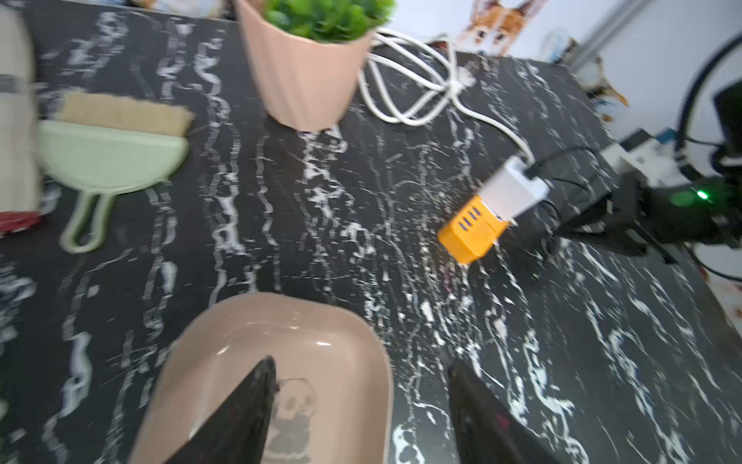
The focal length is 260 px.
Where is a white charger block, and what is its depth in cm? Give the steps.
Pixel: (511, 192)
Opposite edges: (493, 212), (527, 178)
Size in pixels = sqrt((527 - 493)^2 + (212 - 178)^2) = 48 px
Actual size ≈ 5.2 cm
Depth = focal length * actual size / size in pixels = 260 * 5.2 / 48 = 28.2 cm
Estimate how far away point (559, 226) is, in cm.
36.1
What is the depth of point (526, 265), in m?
0.342
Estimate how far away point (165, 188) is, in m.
0.261
